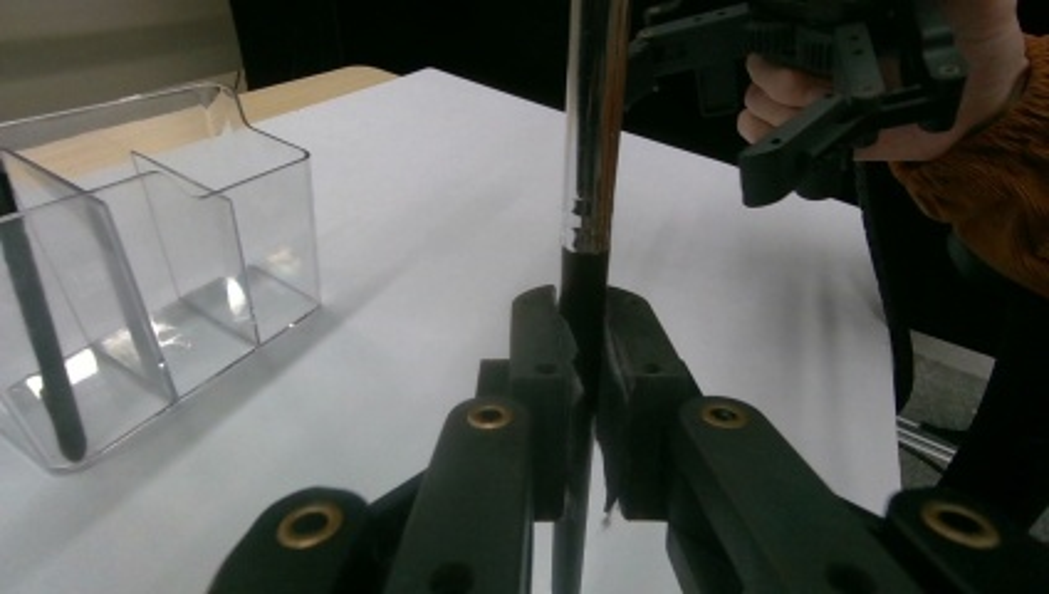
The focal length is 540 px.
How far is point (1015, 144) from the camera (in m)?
0.262
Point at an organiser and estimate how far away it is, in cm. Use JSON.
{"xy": [159, 243], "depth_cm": 18.4}
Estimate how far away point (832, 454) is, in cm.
25.8
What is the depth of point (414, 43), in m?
1.197
